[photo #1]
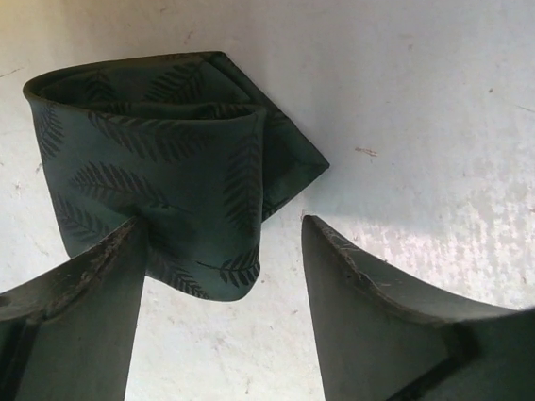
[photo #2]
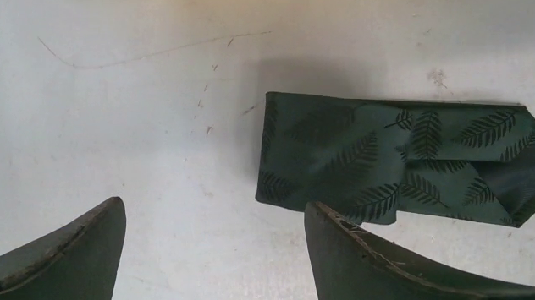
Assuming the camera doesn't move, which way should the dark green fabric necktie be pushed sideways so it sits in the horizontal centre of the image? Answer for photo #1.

Right.

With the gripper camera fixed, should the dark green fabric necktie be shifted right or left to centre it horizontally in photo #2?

Left.

